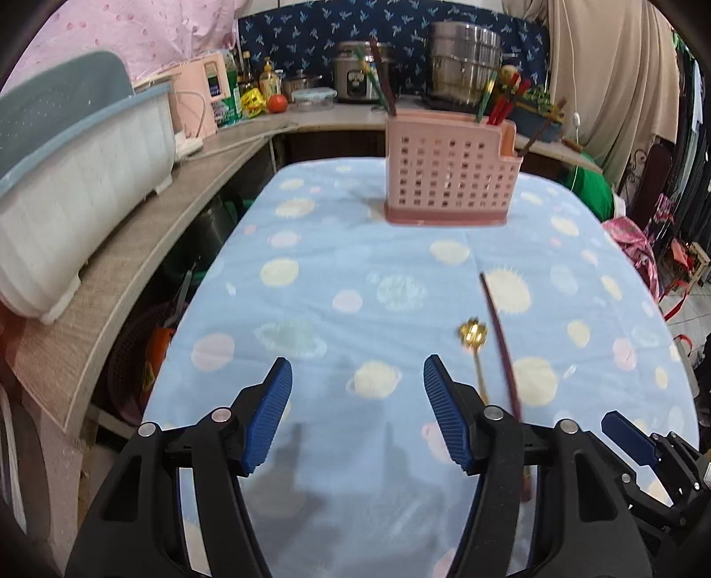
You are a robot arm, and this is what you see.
How far would I have to move to get from the dark red chopstick @ (502, 347) to the gold spoon @ (474, 336) in a straight line? Round it.
3 cm or so.
Estimate how far from the lens the dark red chopstick @ (502, 347) is. Round it.
I'd estimate 23 cm.
Any idea how far the rice cooker @ (356, 80) is from the pink perforated utensil holder @ (449, 178)? Round it.
Roughly 75 cm.
I'm wondering how far the blue planet-print table @ (338, 267) is from the wooden counter @ (133, 249). Round it.
Estimated: 26 cm.
Please tell me the depth of the wooden counter @ (133, 249) as seen from the camera. Round it.
About 25 cm from the camera.
farther from camera: the blue planet-print table @ (338, 267) than the rice cooker @ (356, 80)?
No.
